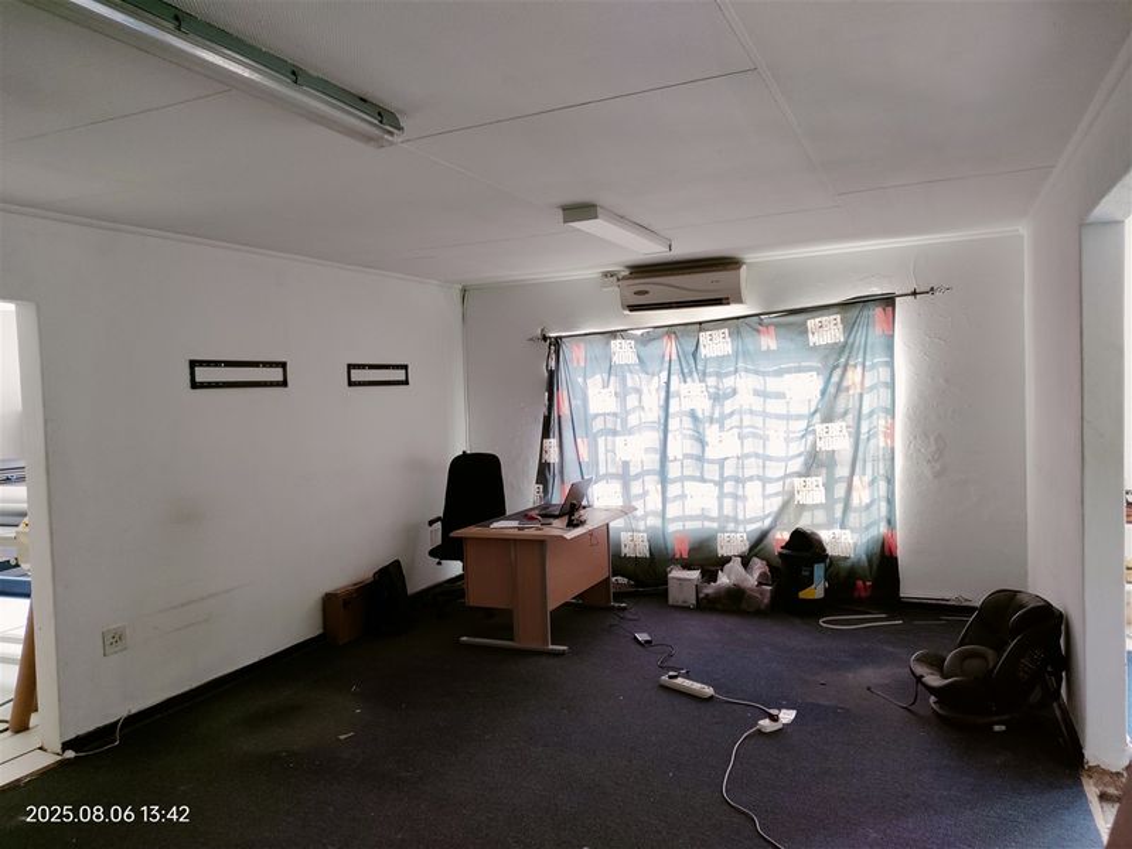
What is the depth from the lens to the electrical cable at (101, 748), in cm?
417.9
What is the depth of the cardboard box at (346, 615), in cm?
569.0
